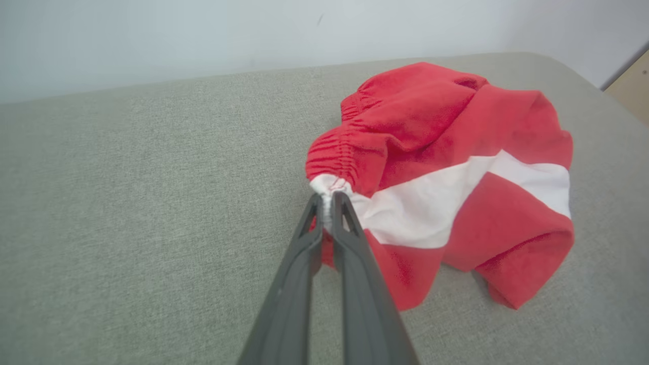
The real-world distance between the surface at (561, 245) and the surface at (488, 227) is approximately 52 mm.
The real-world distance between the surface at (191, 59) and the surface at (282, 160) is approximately 315 mm.
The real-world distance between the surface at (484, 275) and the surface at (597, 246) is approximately 130 mm.
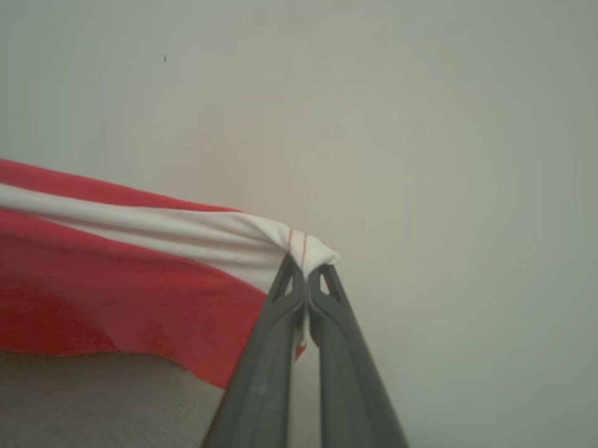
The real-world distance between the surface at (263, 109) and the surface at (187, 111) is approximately 101 mm.
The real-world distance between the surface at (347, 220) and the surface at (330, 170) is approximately 59 mm.
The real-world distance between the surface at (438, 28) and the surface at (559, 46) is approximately 107 mm.
